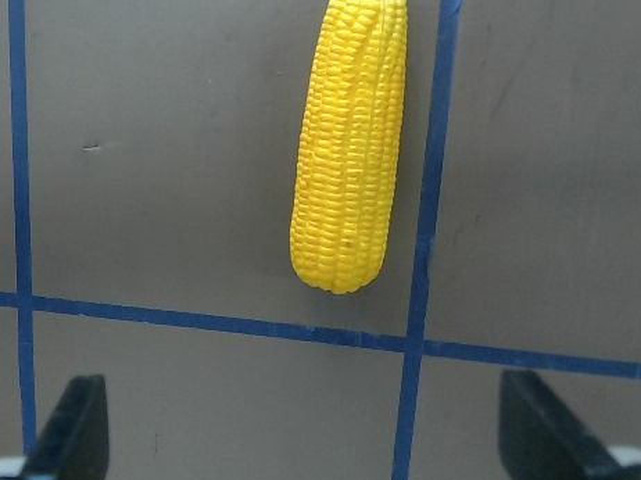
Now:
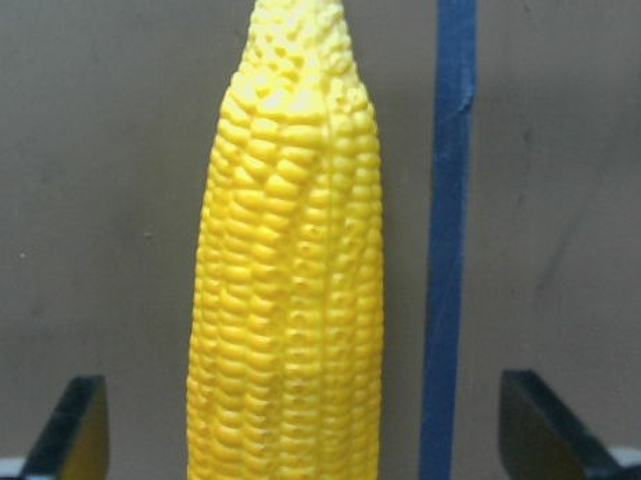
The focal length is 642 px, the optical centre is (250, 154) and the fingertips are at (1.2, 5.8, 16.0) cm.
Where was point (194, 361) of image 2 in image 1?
[306, 121]
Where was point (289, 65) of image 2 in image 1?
out of view
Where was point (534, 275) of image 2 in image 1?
[490, 106]
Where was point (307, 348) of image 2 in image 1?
[364, 107]
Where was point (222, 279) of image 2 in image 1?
[325, 75]
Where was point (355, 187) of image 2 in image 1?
[394, 33]
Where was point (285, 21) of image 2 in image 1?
out of view
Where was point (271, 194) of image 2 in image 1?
[353, 31]
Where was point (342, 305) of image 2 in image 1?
[382, 90]
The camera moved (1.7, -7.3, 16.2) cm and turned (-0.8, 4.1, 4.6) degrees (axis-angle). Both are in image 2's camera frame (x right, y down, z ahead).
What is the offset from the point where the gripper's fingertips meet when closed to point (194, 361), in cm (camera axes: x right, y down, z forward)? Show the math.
In image 1: (306, 121)
Lens distortion: small
With the camera's turn undone = (306, 121) rotated by (0.8, -4.1, -4.6) degrees = (257, 110)
Disparity in y = 110 - 361 = -251 px
Pixels from centre = 110 - 154 = -44 px
Depth = (focal length · move down - pixels from centre · move ahead) / disparity = (642 · (-7.3) - (-44) · 16.2) / (-251) = (-4686.6 - (-712.8)) / (-251) = -3973.8 / (-251) = 15.8 cm
Right of the camera = (x - centre x) · depth / focal length = (194 - 250) · 15.8 / 642 = -1.4 cm
Down from the camera = (y - centre y) · depth / focal length = (361 - 154) · 15.8 / 642 = 5.1 cm
From the fingertips = (right, down, depth) - fingertips = (-1.4, 5.1, 15.8) - (1.2, 5.8, 16.0) = (-2.6, -0.7, -0.2) cm
Between the fingers? maybe
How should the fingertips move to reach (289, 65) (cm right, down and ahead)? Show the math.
In image 1: out of view, so can't triangulate
Depth by eye ≈ 14.2 cm
Right of the camera = (x - centre x) · depth / focal length = (289 - 250) · 14.2 / 642 = 0.9 cm
Down from the camera = (y - centre y) · depth / focal length = (65 - 154) · 14.2 / 642 = -2.0 cm
From the fingertips = (right, down, depth) - fingertips = (0.9, -2.0, 14.2) - (1.2, 5.8, 16.0) = (-0.3, -7.8, -1.8) cm
Between the fingers? no
